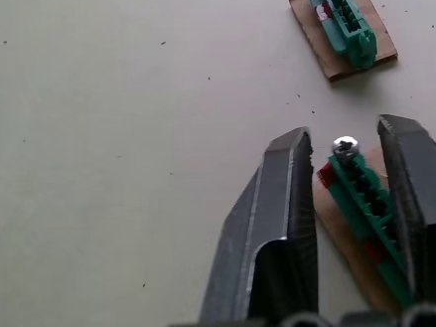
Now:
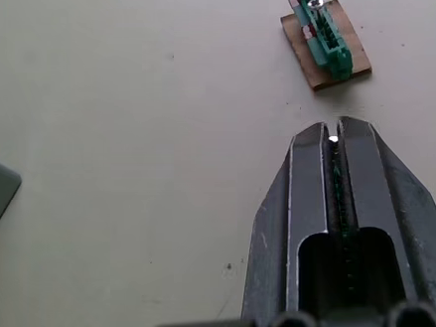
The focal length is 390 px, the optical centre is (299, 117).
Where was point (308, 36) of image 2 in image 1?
[322, 17]
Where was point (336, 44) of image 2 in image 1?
[357, 26]
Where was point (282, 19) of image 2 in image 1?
out of view
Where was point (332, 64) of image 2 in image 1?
[352, 49]
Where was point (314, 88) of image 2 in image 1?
[330, 79]
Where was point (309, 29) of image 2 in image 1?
[323, 9]
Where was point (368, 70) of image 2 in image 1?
[394, 56]
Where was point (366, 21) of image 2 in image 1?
out of view
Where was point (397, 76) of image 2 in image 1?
[428, 62]
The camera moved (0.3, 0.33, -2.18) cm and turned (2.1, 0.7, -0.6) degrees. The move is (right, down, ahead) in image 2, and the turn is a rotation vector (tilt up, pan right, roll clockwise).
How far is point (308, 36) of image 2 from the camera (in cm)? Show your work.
Same point in image 1: (322, 17)
Lens distortion: small
Without the rotation = (322, 17) rotated by (-2.1, -0.7, 0.6) degrees = (318, 32)
Parallax in x = 318 − 308 = 10 px
Pixels from centre = 318 − 299 = 19 px
Depth = (focal length × move right − pixels from centre × move ahead) ÷ parallax = (390 × 0.3 − 19 × (-2.18)) ÷ 10 = (117 − (-41.42)) ÷ 10 = 158.42 ÷ 10 = 15.8 cm
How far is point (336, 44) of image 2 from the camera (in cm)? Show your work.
Same point in image 1: (357, 26)
Lens distortion: small
Without the rotation = (357, 26) rotated by (-2.1, -0.7, 0.6) degrees = (353, 42)
Parallax in x = 353 − 336 = 17 px
Pixels from centre = 353 − 299 = 54 px
Depth = (focal length × move right − pixels from centre × move ahead) ÷ parallax = (390 × 0.3 − 54 × (-2.18)) ÷ 17 = (117 − (-117.72)) ÷ 17 = 234.72 ÷ 17 = 13.8 cm
